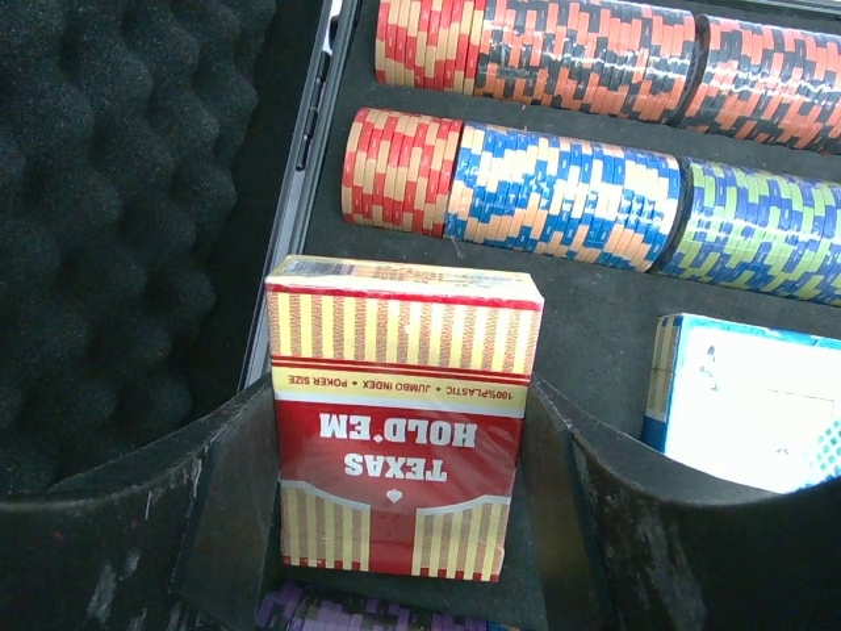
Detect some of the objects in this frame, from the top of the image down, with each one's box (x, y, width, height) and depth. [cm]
- black foam-lined case: [269, 0, 572, 630]; 16.6 cm
- black foam-lined case: [0, 0, 276, 494]; 13.0 cm
- poker chip: [675, 14, 166, 138]; 16.1 cm
- poker chip: [342, 108, 121, 129]; 15.8 cm
- poker chip: [657, 158, 184, 147]; 15.3 cm

